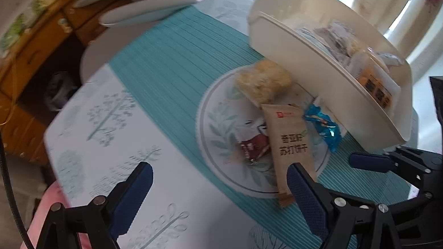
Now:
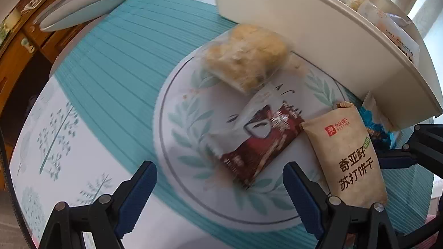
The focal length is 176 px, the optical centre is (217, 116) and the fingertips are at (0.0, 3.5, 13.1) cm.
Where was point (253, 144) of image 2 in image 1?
[260, 138]
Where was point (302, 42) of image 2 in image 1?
[304, 78]
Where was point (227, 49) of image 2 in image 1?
[252, 78]
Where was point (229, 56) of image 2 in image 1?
[253, 83]
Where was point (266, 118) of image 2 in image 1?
[271, 125]
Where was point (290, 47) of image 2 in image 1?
[295, 80]
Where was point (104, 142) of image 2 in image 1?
[157, 124]
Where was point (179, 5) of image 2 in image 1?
[219, 30]
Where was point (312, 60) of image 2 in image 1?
[309, 90]
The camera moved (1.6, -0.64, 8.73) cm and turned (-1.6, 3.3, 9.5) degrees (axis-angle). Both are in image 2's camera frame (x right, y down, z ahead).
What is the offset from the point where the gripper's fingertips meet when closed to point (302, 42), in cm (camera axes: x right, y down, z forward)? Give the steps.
In image 1: (304, 78)
Lens distortion: too large to triangulate
Depth by eye ~ 15.8 cm
Right of the camera ~ 8.9 cm
Down from the camera ~ -7.8 cm
From the fingertips = (right, down, depth) - fingertips = (8.9, -7.8, 15.8) - (0.0, 3.5, 13.1) = (8.9, -11.3, 2.7) cm
Is that point where the fingertips would close? no
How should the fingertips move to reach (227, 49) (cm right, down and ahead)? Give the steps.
In image 1: (252, 78)
Lens distortion: small
Without the rotation = (252, 78) rotated by (1.6, -3.3, -9.5) degrees = (235, 69)
Parallax in y = 69 - 49 = 20 px
Pixels from centre = 69 - 116 = -47 px
Depth = (focal length * move down - pixels from centre * move ahead) / parallax = (176 * (-0.64) - (-47) * 8.73) / 20 = (-112.64 - (-410.31)) / 20 = 297.67 / 20 = 14.9 cm
Right of the camera ~ 0.9 cm
Down from the camera ~ -5.9 cm
From the fingertips = (right, down, depth) - fingertips = (0.9, -5.9, 14.9) - (0.0, 3.5, 13.1) = (0.9, -9.4, 1.8) cm
Is that point where the fingertips would close? no
